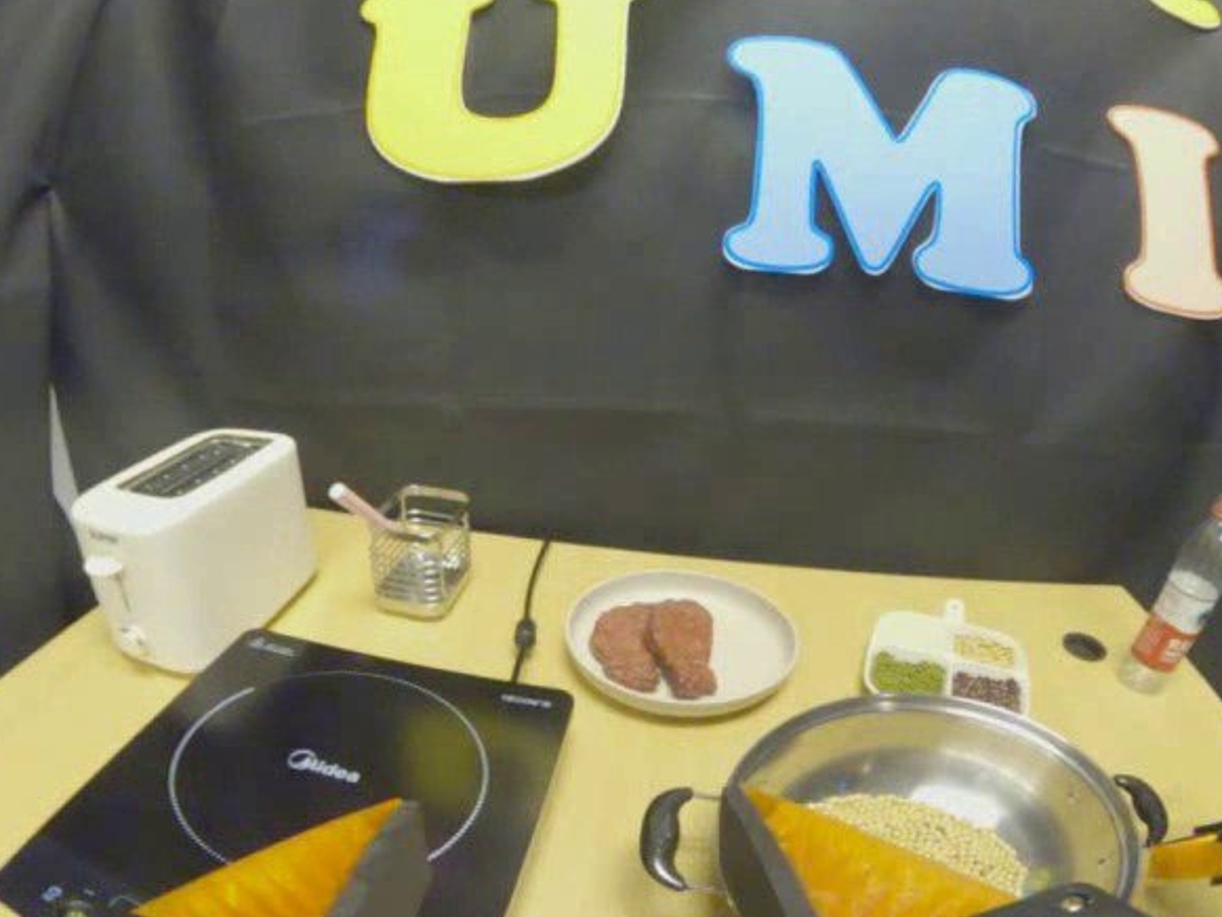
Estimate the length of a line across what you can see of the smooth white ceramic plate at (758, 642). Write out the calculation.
Real span: about 21.4 cm
Edge pixels: (566, 644), (798, 644)
Apparent span = 798 - 566 = 232 px
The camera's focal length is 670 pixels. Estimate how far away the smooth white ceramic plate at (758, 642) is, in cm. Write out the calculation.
Depth = focal length * real span / apparent span = 670 * 21.4 / 232 = 61.8 cm
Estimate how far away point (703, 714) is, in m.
0.49
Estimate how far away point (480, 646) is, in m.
0.59
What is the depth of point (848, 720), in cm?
41.0
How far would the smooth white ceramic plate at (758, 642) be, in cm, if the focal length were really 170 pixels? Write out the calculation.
Depth = focal length * real span / apparent span = 170 * 21.4 / 232 = 15.7 cm
